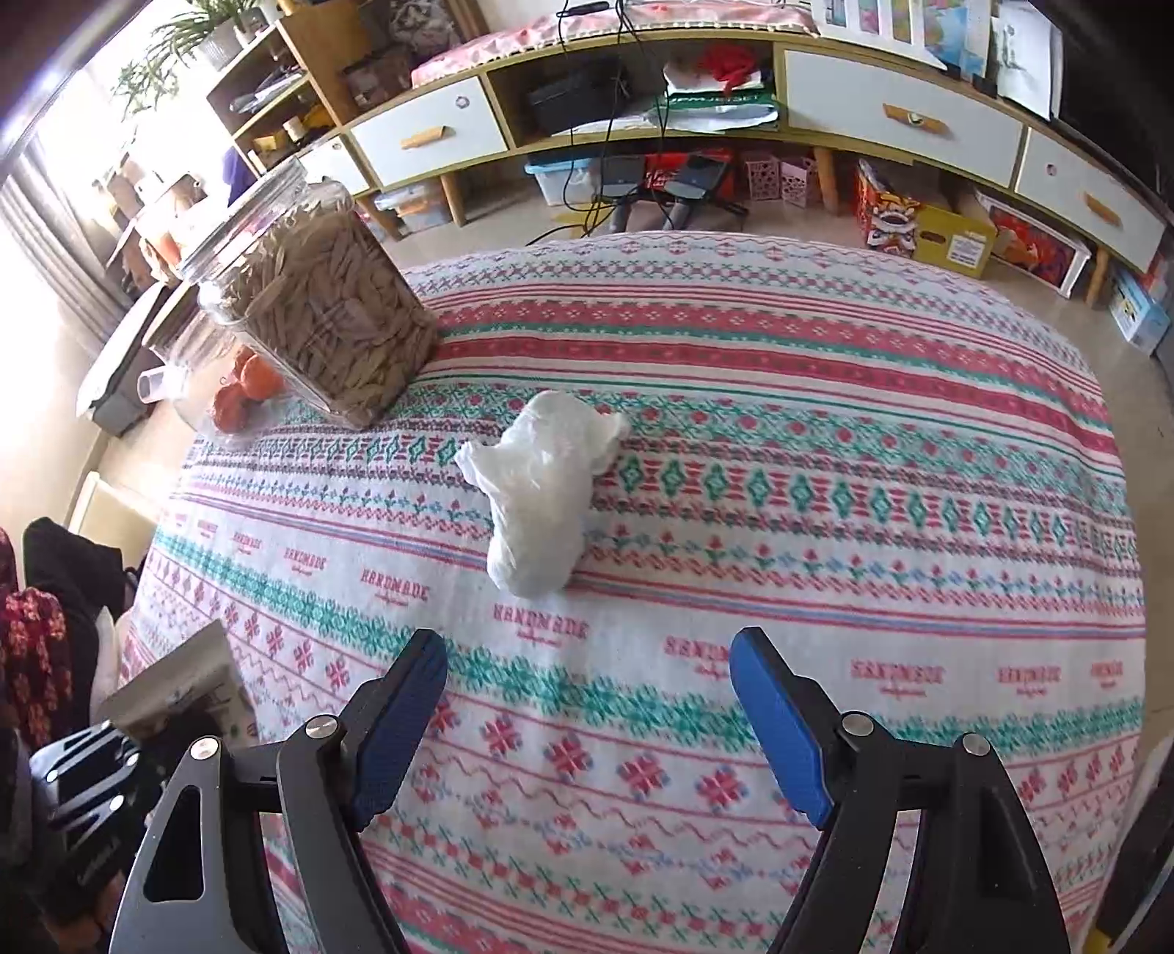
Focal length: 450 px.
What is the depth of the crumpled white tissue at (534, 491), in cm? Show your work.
Actual span ≈ 5.3 cm
Edge pixels: (455, 462), (588, 512)
Apparent span = sqrt((588 - 455)^2 + (512 - 462)^2) = 142 px
Depth = focal length * actual span / apparent span = 450 * 5.3 / 142 = 16.8 cm
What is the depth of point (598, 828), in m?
0.136
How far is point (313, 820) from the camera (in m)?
0.047
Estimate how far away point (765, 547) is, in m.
0.164
